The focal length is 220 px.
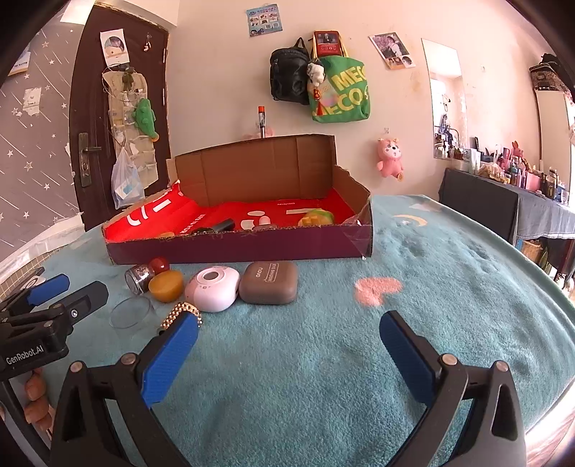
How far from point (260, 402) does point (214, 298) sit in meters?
0.088

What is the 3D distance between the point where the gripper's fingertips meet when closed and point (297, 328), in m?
0.029

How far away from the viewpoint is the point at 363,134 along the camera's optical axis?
1.098m

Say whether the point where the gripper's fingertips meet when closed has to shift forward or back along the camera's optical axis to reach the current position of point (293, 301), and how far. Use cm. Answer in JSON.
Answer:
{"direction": "forward", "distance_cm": 4.8}

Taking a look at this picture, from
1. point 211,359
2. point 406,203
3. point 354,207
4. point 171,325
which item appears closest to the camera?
point 171,325

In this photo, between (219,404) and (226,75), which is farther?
(226,75)

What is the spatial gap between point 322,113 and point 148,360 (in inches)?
46.16

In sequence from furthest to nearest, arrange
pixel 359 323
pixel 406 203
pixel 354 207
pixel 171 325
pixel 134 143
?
1. pixel 134 143
2. pixel 406 203
3. pixel 354 207
4. pixel 359 323
5. pixel 171 325

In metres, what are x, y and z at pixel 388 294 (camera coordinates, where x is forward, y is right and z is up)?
(0.172, 0.085, -0.038)

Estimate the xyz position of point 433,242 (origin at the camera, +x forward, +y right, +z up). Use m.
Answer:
(0.247, 0.193, 0.009)

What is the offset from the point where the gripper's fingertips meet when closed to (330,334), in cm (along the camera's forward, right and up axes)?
(1.2, 2.8, -2.2)

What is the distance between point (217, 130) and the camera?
119.4cm

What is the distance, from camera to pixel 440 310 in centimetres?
14.2

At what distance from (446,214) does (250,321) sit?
40.4cm

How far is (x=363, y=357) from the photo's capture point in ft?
0.389

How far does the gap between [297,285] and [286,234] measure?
51 millimetres

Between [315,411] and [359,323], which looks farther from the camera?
[359,323]

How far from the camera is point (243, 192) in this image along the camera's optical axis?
460 mm

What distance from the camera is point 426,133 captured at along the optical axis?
1.019 metres

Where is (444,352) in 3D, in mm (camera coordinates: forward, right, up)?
(105, 102, -68)

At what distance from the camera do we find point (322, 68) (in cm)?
78.7

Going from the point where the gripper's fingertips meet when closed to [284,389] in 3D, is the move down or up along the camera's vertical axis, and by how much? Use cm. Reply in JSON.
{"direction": "down", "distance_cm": 4.2}

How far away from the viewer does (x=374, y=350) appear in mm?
122

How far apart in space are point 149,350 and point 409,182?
1.448m

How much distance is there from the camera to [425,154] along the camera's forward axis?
3.544 ft

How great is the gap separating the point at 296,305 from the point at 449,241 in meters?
0.235
